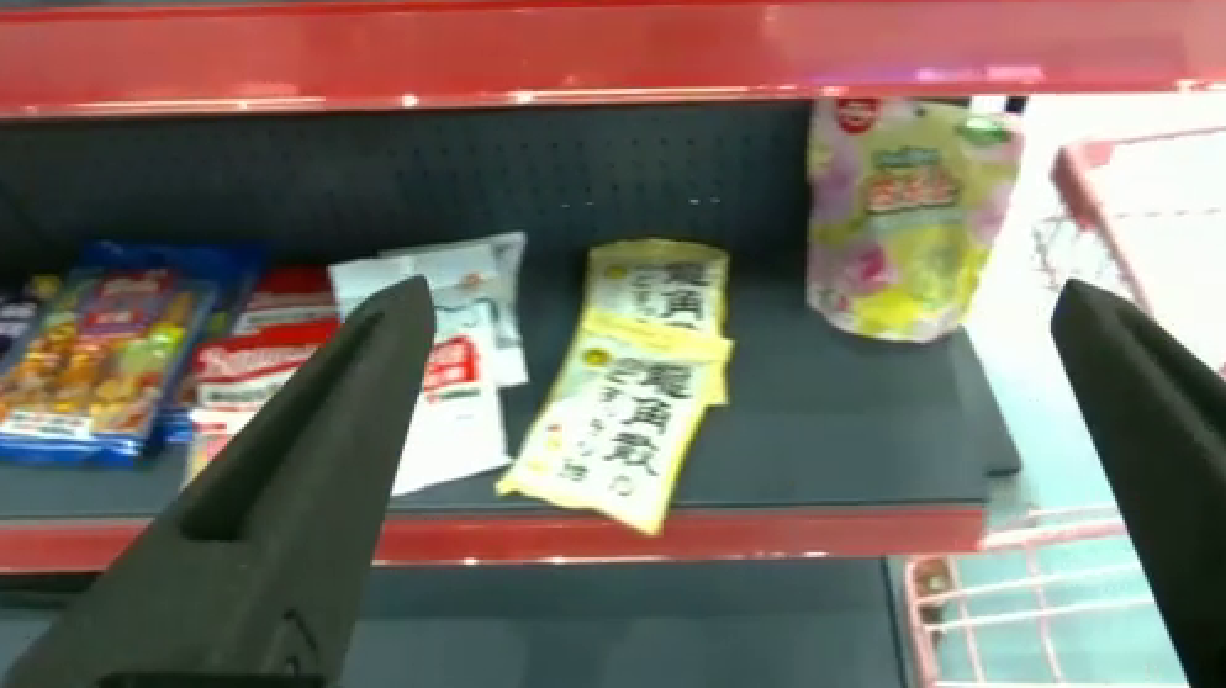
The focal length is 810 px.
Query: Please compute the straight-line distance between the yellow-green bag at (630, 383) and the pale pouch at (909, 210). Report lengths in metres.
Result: about 0.271 metres
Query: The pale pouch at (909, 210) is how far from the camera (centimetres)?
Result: about 66.8 centimetres
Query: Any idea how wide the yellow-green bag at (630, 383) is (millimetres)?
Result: about 120 millimetres
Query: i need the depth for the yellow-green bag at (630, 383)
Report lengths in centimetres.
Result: about 67.5 centimetres
